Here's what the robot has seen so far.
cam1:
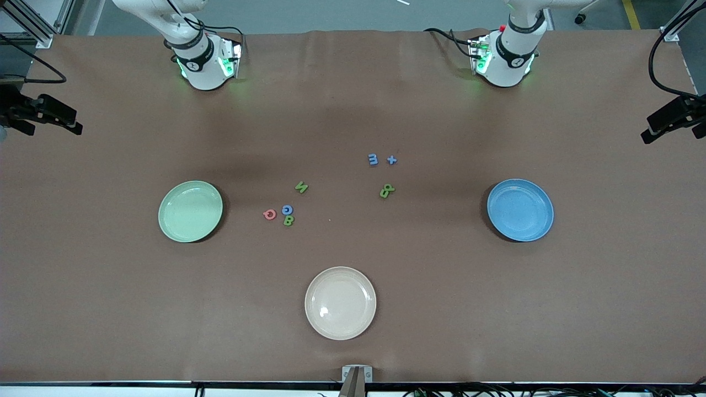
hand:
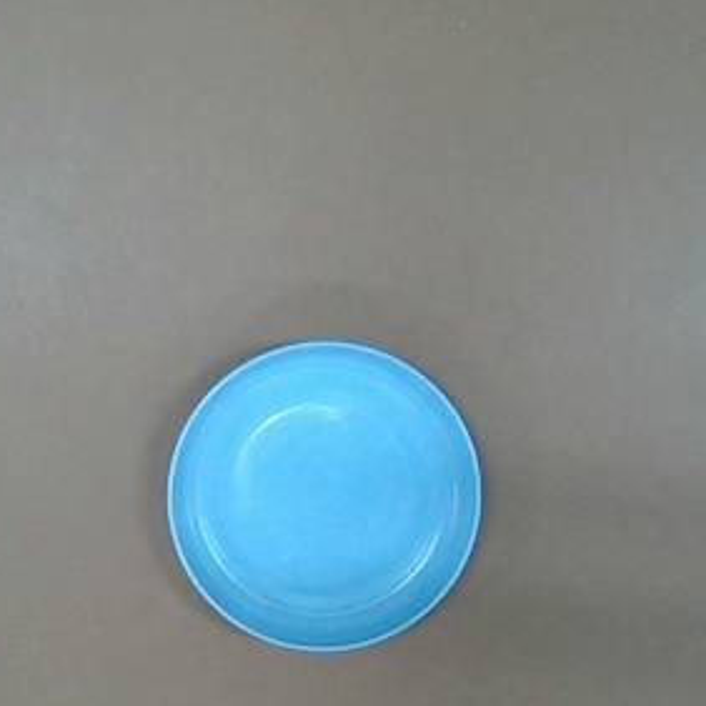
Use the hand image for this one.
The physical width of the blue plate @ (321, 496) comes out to 7.9 inches.
